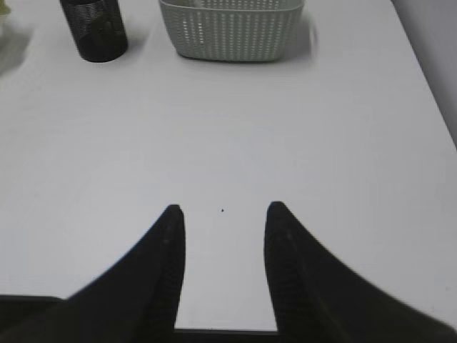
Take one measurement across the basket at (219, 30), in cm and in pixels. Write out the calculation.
True size ≈ 17.3 cm
Opposite edges: (167, 30), (293, 30)
Size in pixels = 293 - 167 = 126 px
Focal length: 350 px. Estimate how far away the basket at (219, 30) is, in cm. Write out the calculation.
Distance from the camera = focal length × true size / size in pixels = 350 × 17.3 / 126 = 48.1 cm
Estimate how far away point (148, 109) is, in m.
0.46
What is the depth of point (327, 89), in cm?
47.4
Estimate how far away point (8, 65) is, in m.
0.52
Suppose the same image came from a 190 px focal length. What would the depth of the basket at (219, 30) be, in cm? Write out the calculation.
Distance from the camera = focal length × true size / size in pixels = 190 × 17.3 / 126 = 26.1 cm
